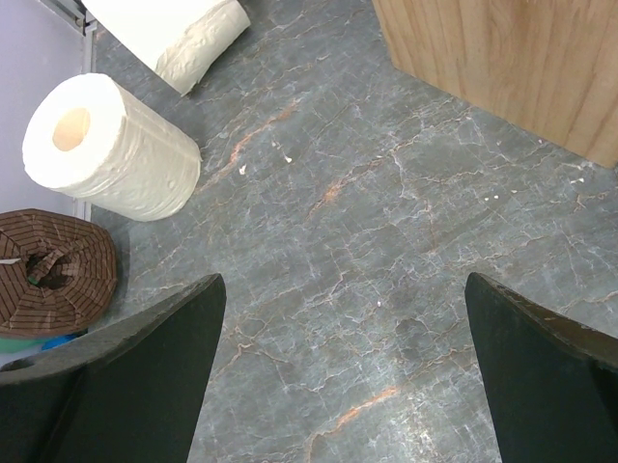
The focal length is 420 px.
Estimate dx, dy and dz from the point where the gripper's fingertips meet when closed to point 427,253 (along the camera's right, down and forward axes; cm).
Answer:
(7.9, -0.2, 16.8)

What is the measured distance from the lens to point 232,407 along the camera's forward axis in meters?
0.346

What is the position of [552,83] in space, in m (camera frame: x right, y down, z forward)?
(0.151, -0.092, 0.244)

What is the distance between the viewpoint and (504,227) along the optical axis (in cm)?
30.0

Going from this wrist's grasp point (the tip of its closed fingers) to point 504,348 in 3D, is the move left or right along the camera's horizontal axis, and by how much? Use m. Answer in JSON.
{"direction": "right", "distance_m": 0.040}

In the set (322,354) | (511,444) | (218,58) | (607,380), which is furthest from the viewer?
(218,58)

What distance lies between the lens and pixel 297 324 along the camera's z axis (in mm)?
343

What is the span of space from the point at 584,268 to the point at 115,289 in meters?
0.409

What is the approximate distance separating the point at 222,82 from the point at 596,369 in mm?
442

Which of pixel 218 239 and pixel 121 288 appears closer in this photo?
pixel 218 239

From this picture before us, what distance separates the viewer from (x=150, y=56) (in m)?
0.383

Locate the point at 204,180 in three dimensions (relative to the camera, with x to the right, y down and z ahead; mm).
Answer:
(-101, -49, 421)

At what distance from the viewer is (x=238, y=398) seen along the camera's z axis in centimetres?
34.6

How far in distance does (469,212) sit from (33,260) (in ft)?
1.178

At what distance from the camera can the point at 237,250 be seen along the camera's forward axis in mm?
384

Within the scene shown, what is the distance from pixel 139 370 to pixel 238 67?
40.8 centimetres

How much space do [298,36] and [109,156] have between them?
21.8cm

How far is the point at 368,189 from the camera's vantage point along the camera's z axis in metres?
0.351

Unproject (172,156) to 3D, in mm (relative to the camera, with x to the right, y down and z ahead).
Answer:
(-121, -67, 389)

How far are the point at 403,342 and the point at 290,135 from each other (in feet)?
0.701

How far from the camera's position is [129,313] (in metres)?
0.412

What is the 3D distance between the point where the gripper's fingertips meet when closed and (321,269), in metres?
0.199

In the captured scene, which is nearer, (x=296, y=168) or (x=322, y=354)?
(x=322, y=354)

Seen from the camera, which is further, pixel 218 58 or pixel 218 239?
pixel 218 58

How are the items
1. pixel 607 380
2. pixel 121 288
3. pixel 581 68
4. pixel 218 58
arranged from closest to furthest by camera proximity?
pixel 607 380 → pixel 581 68 → pixel 121 288 → pixel 218 58

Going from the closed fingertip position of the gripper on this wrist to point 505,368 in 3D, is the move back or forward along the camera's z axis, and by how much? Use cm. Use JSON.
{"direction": "back", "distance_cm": 4.1}

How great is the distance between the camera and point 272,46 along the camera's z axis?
0.434m
